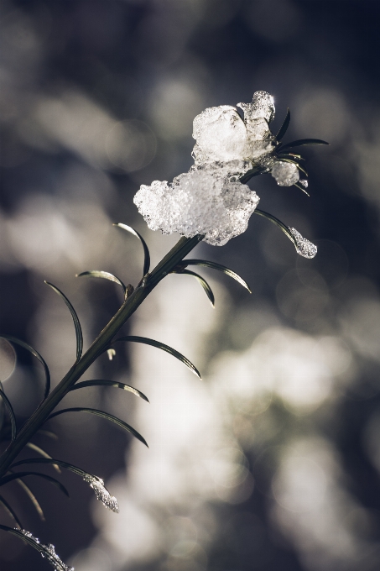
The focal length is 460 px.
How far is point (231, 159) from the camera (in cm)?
8.3
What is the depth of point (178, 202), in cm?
8.9
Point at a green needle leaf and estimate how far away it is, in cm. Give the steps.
Location: (102, 416)
Opposite edges: (53, 412), (144, 439)
Size in pixels = √((144 − 53)² + (439 − 412)²) = 95 px
Actual size ≈ 2.0 cm
Depth = focal length × actual size / size in pixels = 460 × 2.0 / 95 = 9.7 cm
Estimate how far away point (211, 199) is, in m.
0.087
